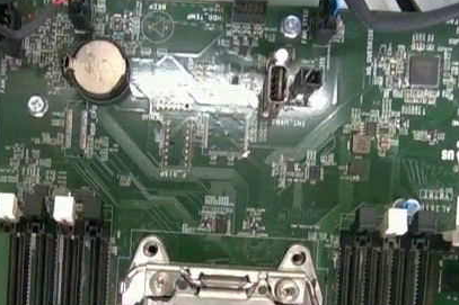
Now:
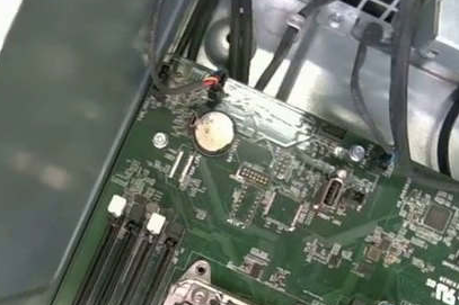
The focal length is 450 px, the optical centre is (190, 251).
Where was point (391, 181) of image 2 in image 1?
[348, 46]
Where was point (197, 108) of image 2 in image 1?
[68, 48]
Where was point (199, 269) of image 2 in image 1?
[148, 249]
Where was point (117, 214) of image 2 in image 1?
[12, 217]
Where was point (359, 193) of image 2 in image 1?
[312, 72]
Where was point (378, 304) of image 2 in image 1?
[392, 205]
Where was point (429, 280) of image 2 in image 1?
[444, 153]
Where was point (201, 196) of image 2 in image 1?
[116, 156]
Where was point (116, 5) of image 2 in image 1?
out of view
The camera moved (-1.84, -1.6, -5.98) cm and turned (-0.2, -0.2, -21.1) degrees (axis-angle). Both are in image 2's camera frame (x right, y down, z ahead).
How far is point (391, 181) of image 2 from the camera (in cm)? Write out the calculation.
Match in image 1: (348, 46)
Lens distortion: small
Without the rotation = (348, 46) rotated by (0.2, 0.2, 21.1) degrees = (414, 115)
Parallax in y = 115 − 181 = -66 px
Pixels from centre = 115 − 251 = -136 px
Depth = (focal length × move down − pixels from centre × move ahead) / parallax = (450 × (-1.6) − (-136) × (-5.98)) / (-66) = (-720 − 813.28) / (-66) = -1533.28 / (-66) = 23.2 cm
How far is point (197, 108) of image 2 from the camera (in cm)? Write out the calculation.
Match in image 1: (68, 48)
Lens distortion: small
Without the rotation = (68, 48) rotated by (0.2, 0.2, 21.1) degrees = (151, 16)
Parallax in y = 16 − 108 = -92 px
Pixels from centre = 16 − 251 = -235 px
Depth = (focal length × move down − pixels from centre × move ahead) / parallax = (450 × (-1.6) − (-235) × (-5.98)) / (-92) = (-720 − 1405.3) / (-92) = -2125.3 / (-92) = 23.1 cm
